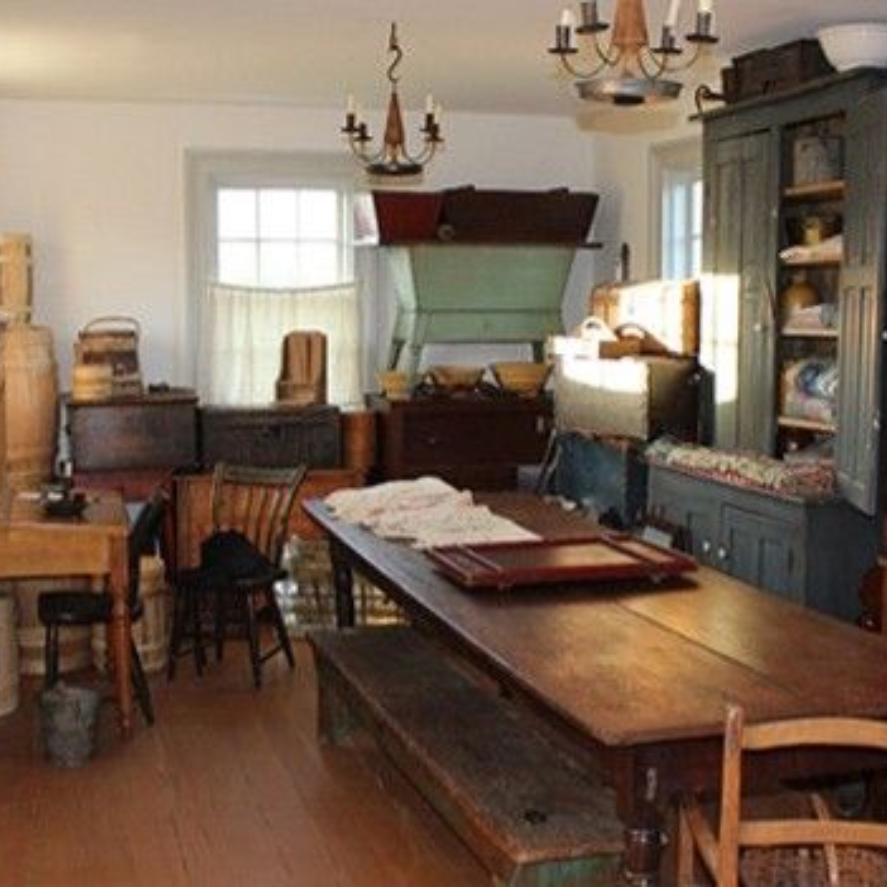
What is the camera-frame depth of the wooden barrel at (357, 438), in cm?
751.2
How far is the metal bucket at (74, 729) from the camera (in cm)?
509.4
